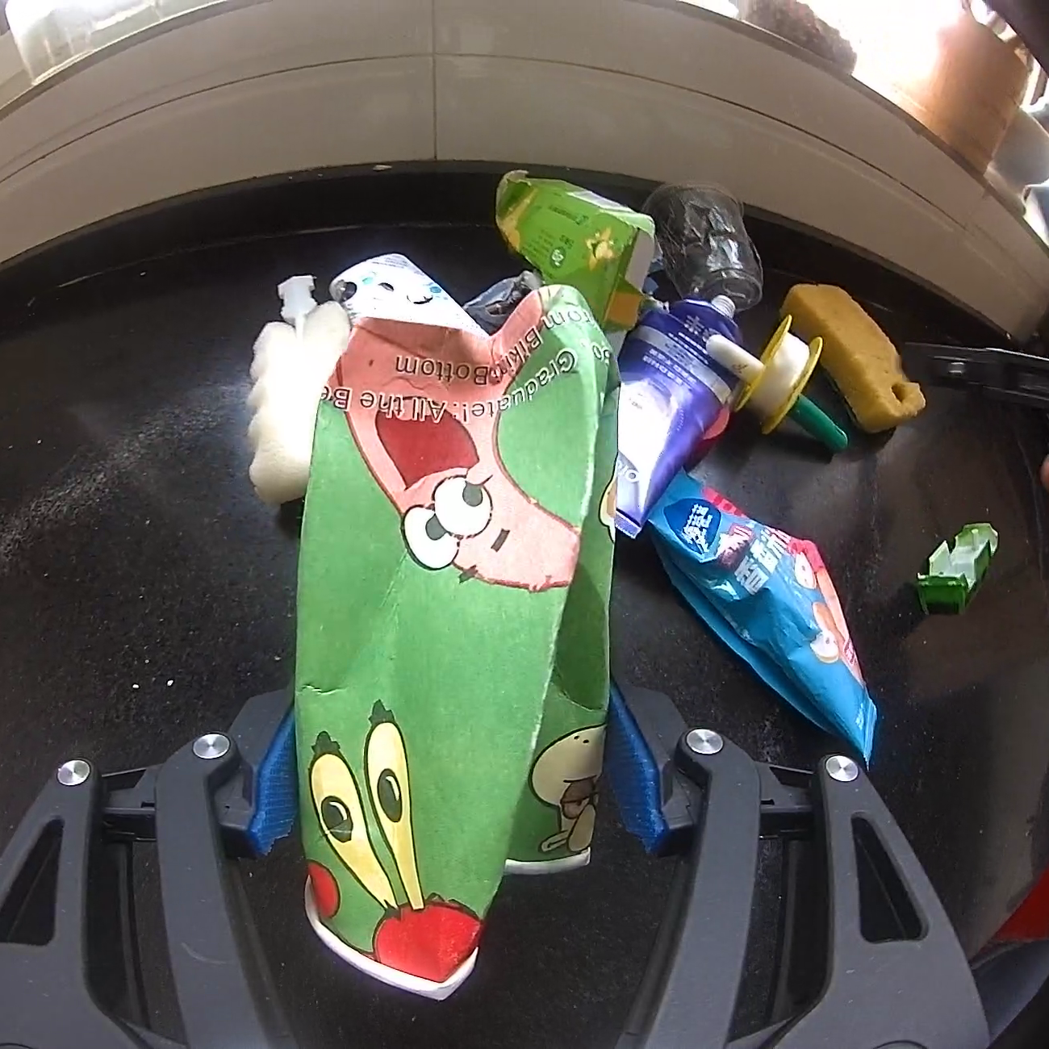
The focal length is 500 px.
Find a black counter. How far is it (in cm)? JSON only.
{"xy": [46, 565], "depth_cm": 17.4}
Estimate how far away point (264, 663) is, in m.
0.161
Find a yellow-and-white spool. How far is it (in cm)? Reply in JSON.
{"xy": [784, 374], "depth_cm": 16.8}
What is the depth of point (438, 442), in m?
0.088
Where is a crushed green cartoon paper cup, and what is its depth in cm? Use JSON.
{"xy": [450, 582], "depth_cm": 7.9}
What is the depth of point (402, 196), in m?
0.253
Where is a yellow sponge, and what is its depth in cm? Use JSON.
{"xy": [846, 355], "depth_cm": 20.0}
